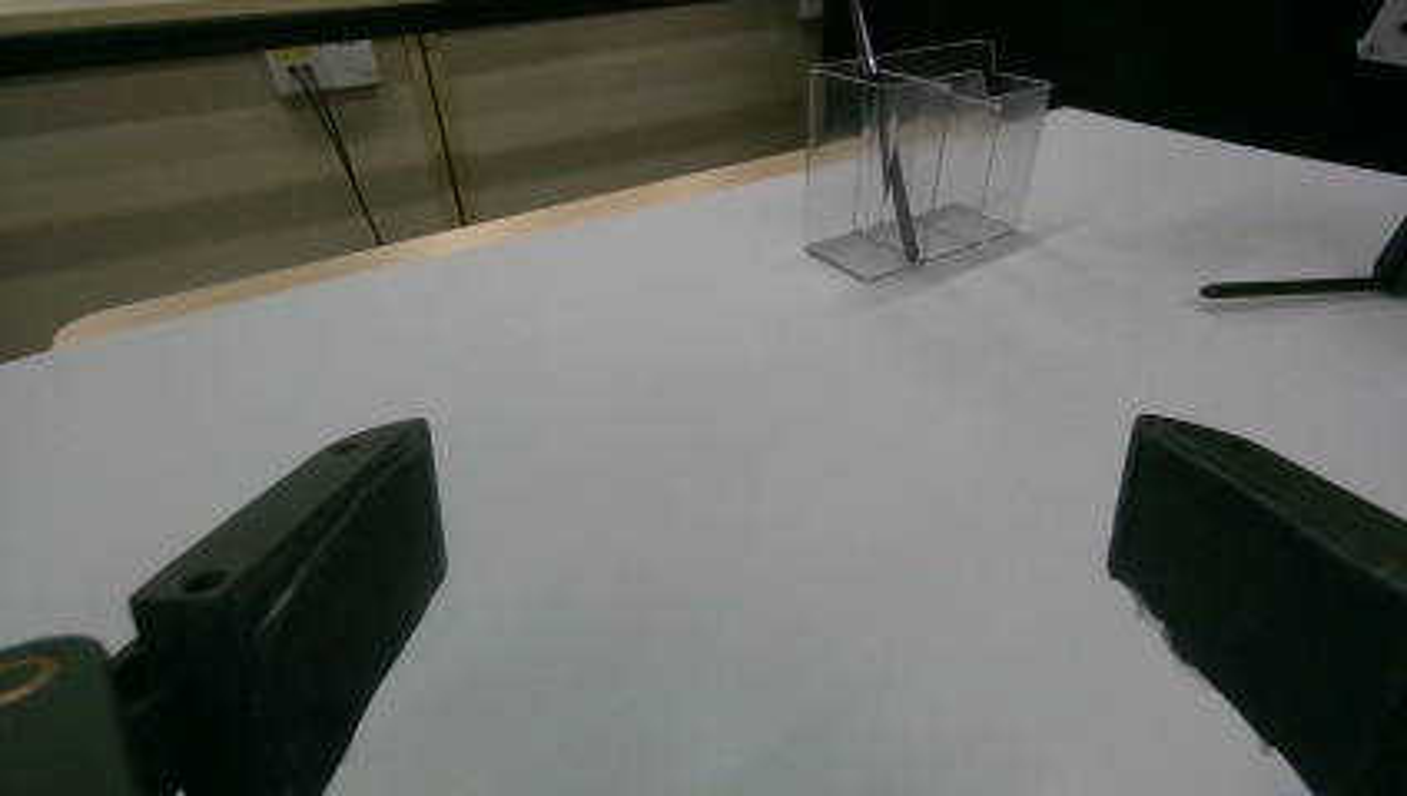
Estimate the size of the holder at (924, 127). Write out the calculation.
Real size ≈ 12.2 cm
Edge pixels: (923, 259), (932, 47)
Size in pixels = sqrt((932 - 923)^2 + (259 - 47)^2) = 212 px
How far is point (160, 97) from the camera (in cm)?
113.8
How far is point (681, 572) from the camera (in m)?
0.226
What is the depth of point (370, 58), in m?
1.267
